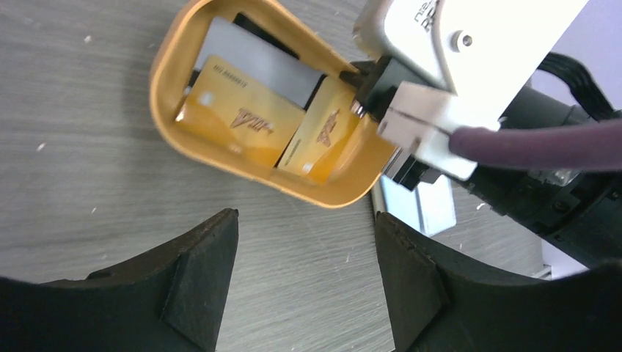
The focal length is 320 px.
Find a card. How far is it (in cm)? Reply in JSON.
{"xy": [234, 113], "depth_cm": 22.4}
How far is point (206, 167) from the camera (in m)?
0.238
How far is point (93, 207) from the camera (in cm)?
19.3
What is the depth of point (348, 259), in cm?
32.4
